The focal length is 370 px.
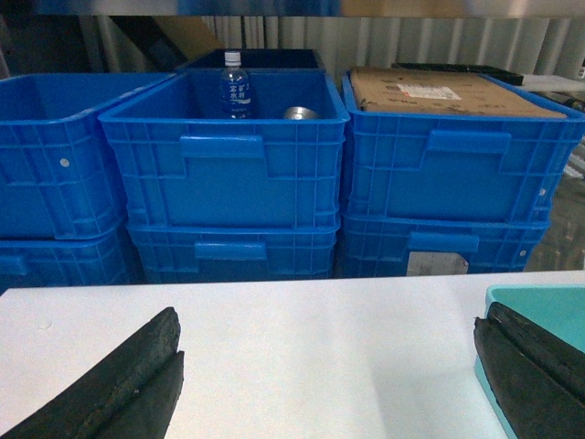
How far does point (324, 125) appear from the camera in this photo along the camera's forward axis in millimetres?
455

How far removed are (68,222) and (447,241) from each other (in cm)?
53.2

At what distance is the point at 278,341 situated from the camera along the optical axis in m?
0.422

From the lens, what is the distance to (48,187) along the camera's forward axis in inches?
18.07

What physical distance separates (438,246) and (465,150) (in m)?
0.154

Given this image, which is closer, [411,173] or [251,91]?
[411,173]

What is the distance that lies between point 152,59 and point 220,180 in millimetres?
913

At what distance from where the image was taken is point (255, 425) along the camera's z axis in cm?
33.4

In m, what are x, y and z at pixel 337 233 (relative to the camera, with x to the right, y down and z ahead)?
(0.062, 0.008, 0.619)

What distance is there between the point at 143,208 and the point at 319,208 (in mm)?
244

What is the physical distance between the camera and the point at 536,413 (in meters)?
0.081

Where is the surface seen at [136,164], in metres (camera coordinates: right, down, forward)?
(-0.211, -0.084, 0.478)

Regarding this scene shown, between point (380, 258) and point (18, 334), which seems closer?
point (18, 334)

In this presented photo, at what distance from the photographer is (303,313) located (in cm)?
46.1

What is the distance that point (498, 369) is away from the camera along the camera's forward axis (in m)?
0.094

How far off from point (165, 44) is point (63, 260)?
2.984 ft

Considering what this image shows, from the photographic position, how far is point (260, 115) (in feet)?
2.743

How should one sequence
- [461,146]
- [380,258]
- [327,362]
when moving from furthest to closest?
1. [380,258]
2. [461,146]
3. [327,362]

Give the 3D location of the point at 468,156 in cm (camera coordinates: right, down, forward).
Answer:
(23.0, -9.9, 50.6)

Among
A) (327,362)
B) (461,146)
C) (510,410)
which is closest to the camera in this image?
(510,410)

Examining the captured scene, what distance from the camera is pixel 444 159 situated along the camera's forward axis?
0.511m
